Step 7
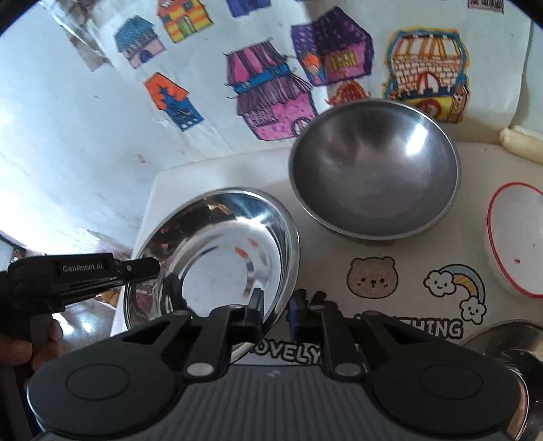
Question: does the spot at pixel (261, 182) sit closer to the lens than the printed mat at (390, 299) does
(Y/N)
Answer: N.

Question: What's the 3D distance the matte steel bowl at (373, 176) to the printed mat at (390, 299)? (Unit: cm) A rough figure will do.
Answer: Roughly 9 centimetres.

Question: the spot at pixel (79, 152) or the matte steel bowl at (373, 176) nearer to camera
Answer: The matte steel bowl at (373, 176).

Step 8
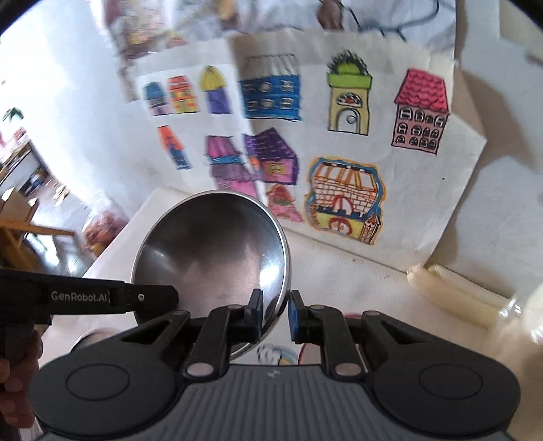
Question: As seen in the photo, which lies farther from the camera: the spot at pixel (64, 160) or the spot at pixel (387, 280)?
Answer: The spot at pixel (64, 160).

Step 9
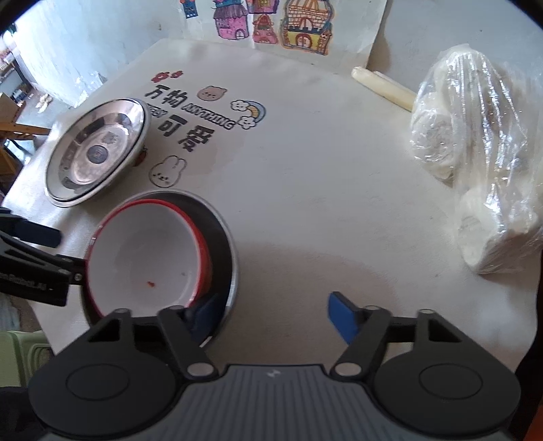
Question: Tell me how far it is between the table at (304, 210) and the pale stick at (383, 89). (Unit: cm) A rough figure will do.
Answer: Roughly 20 centimetres.

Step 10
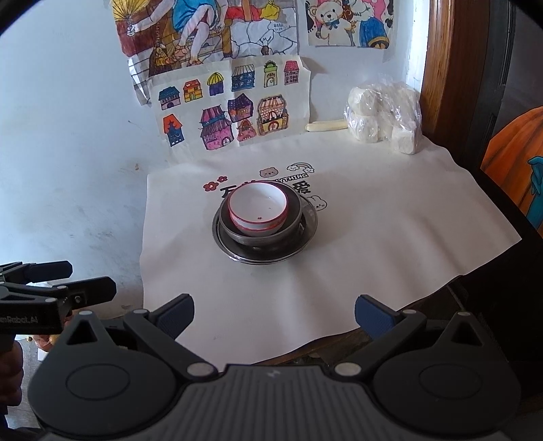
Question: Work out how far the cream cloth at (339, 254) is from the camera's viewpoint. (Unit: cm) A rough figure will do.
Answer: Roughly 39 centimetres.

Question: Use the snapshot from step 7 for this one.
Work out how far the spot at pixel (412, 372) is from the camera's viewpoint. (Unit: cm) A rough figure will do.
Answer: Roughly 5 centimetres.

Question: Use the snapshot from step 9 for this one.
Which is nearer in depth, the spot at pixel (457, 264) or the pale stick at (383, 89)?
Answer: The spot at pixel (457, 264).

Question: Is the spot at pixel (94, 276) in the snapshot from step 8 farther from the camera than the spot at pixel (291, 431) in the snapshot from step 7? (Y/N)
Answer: Y.

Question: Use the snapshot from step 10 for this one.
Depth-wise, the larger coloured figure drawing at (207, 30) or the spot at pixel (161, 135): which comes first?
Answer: The larger coloured figure drawing at (207, 30).

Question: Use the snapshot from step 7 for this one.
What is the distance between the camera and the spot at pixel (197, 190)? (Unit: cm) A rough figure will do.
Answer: Roughly 28 centimetres.

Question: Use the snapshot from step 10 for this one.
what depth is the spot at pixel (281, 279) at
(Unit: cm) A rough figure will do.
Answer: Roughly 37 centimetres.

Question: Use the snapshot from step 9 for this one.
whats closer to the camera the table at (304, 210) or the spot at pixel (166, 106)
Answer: The table at (304, 210).

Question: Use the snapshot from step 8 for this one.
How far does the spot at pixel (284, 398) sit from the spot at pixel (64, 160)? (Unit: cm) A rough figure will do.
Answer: Roughly 154 centimetres.

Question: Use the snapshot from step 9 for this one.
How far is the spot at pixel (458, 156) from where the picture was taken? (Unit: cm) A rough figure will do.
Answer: Roughly 19 centimetres.

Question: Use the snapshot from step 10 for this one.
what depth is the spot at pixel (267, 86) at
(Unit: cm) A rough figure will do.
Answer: Roughly 52 centimetres.

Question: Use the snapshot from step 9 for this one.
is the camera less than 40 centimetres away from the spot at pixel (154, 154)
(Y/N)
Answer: Y.

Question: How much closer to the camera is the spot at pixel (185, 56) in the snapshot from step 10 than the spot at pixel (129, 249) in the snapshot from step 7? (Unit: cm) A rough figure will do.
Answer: 42 centimetres.

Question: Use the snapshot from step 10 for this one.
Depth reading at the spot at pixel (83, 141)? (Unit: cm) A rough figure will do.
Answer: Roughly 43 centimetres.

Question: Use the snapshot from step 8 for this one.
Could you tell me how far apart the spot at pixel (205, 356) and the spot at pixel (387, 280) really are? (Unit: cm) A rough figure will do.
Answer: Roughly 23 centimetres.

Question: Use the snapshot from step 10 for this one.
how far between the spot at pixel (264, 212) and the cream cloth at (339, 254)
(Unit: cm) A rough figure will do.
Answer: Roughly 13 centimetres.

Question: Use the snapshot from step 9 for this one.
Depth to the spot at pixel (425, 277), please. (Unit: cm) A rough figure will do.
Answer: Roughly 19 centimetres.

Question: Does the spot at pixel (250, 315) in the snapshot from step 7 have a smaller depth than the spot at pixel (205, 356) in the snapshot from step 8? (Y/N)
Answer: N.

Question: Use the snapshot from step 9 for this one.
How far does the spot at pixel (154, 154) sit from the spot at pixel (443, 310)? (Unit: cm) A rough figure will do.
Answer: Roughly 34 centimetres.

